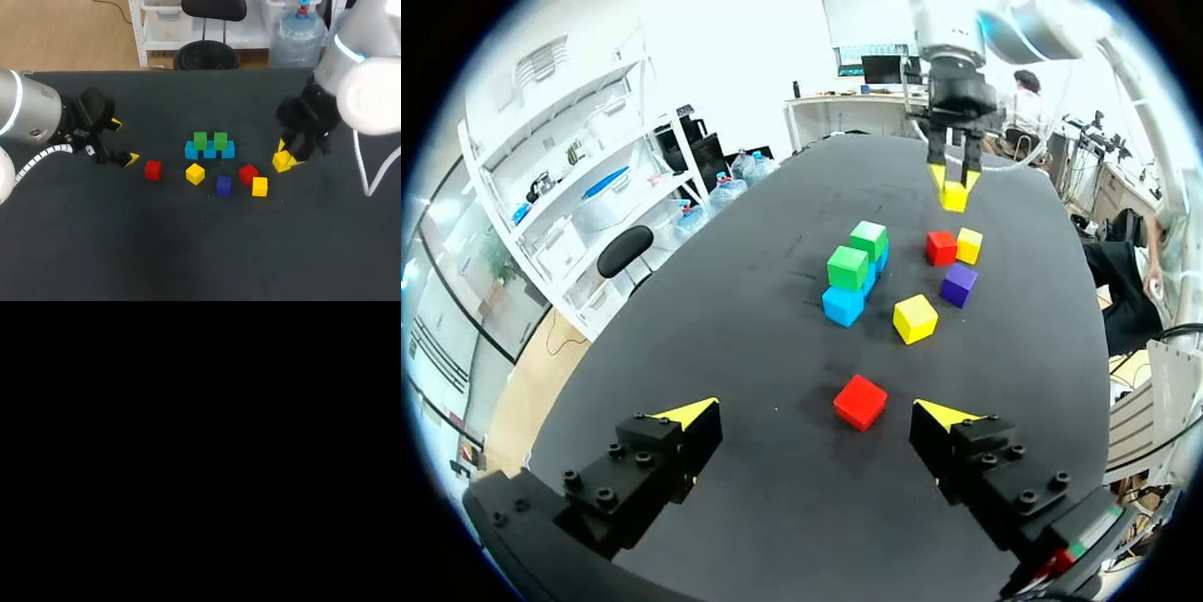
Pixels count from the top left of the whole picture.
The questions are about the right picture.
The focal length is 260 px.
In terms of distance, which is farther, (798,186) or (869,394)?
(798,186)

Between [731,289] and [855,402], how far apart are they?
0.221 metres

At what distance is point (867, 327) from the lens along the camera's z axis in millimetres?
260

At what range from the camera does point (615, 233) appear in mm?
1046

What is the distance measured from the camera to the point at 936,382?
0.690ft

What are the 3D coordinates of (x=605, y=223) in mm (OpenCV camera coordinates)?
(-1159, -463, 1077)

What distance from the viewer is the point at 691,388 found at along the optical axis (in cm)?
24.6

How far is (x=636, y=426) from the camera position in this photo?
0.063 meters

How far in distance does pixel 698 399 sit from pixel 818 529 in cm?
16.6

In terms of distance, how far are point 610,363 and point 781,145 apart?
121.57 inches

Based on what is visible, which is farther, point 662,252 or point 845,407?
point 662,252

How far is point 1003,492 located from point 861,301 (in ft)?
0.751

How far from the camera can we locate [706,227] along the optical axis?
1.496 feet

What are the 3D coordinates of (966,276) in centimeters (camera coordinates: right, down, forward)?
(15.8, -3.2, 24.0)

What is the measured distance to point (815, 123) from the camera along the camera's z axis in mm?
2875

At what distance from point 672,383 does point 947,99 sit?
43.4 cm

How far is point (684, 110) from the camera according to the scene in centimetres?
145.0

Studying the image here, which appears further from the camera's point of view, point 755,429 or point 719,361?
point 719,361

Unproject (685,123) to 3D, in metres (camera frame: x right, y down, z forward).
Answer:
(-0.973, -1.380, 1.455)

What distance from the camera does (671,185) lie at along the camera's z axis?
127.0cm

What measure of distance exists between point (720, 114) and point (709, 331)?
98.92 inches

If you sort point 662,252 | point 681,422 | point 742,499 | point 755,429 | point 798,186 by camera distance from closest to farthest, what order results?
point 681,422 < point 742,499 < point 755,429 < point 798,186 < point 662,252

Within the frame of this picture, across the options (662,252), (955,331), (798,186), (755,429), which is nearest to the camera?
(755,429)
